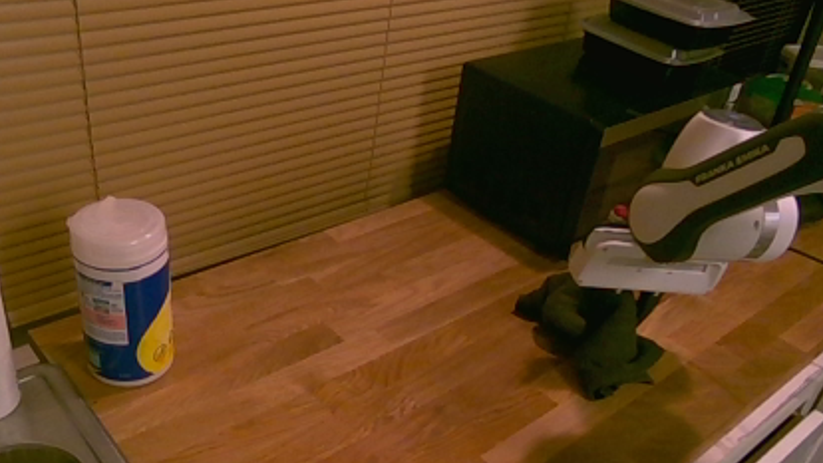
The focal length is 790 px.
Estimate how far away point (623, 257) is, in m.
0.98
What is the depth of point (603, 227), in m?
0.96
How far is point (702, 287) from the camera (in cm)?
102.2
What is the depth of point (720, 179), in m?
0.74
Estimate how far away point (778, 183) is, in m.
0.69
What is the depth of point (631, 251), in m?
0.97
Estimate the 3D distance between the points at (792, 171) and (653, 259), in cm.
17.9
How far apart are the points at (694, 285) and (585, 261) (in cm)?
16.0
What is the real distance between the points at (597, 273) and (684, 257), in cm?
18.5
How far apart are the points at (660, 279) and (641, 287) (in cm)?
2.6
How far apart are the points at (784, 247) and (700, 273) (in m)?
0.18
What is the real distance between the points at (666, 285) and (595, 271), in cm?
10.6
